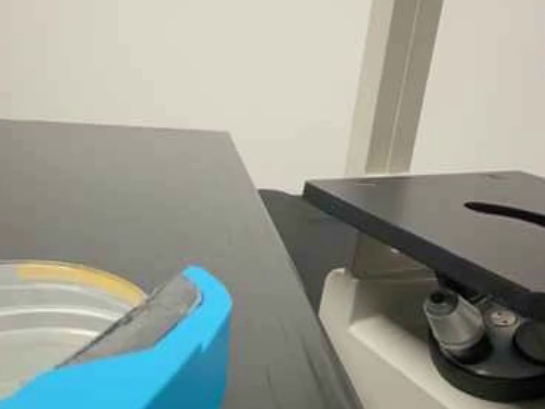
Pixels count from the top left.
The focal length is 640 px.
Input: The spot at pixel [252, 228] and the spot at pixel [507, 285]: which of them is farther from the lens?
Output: The spot at pixel [252, 228]
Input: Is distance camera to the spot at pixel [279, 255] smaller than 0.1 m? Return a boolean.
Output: False
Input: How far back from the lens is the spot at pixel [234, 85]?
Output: Around 1.020 m
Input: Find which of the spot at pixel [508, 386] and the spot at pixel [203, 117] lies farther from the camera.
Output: The spot at pixel [203, 117]
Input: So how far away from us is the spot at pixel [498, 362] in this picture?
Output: Around 0.329 m
